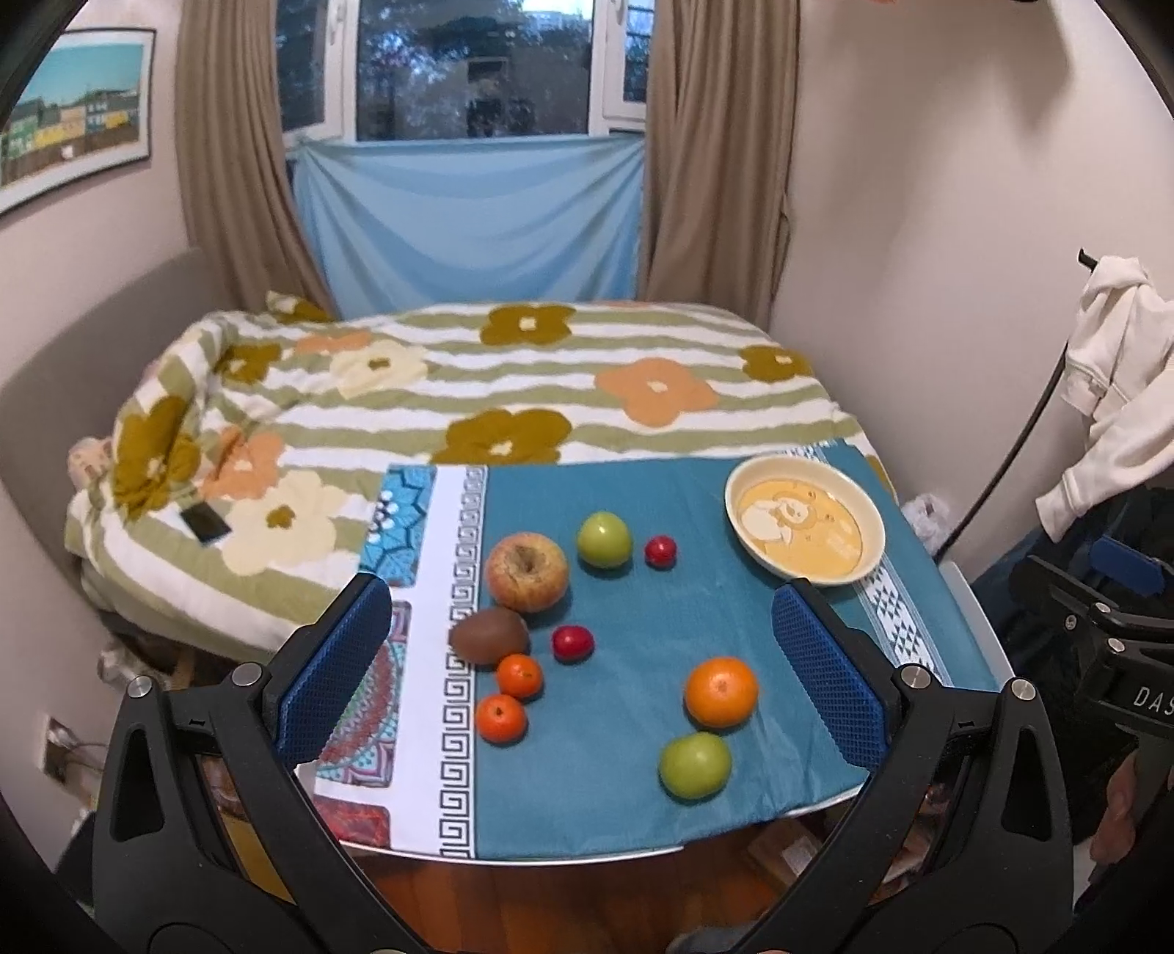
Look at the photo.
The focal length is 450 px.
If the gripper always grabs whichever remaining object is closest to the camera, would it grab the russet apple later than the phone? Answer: No
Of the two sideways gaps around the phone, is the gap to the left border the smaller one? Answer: Yes
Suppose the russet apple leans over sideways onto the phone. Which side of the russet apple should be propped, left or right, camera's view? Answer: Left
